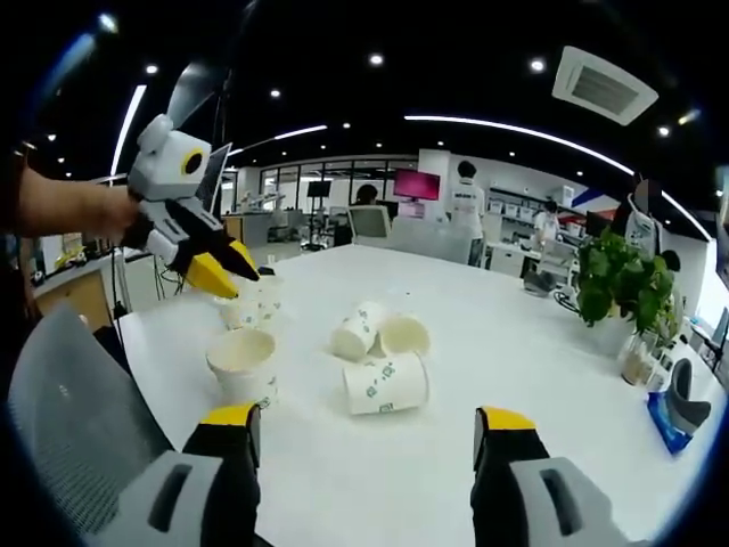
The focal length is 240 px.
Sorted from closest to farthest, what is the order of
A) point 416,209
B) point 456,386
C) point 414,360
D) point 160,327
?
1. point 414,360
2. point 456,386
3. point 160,327
4. point 416,209

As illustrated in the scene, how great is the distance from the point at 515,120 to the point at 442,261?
3.293 m

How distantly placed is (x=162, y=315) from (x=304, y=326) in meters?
0.347

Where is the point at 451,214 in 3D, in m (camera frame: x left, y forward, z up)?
(-0.860, 2.190, 0.783)

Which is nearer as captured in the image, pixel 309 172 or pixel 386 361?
pixel 386 361

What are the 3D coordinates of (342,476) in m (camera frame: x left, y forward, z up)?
(0.021, 0.173, -0.169)

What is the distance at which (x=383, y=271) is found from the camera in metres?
0.848

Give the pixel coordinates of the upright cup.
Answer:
(242, 365)

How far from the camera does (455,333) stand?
1.492 ft

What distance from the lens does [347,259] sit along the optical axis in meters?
0.984

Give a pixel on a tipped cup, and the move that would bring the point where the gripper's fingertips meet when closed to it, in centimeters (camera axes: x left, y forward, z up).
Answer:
(384, 383), offset (-0.8, 10.6, -3.7)

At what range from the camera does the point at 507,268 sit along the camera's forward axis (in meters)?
2.424

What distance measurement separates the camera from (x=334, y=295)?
59.2cm

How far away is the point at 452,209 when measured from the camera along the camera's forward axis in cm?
216.2

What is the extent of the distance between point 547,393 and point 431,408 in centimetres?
20.7

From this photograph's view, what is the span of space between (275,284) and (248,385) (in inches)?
9.51

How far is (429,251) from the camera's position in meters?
1.196

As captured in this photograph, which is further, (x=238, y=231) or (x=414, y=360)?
(x=238, y=231)

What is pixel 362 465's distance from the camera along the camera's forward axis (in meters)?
0.188
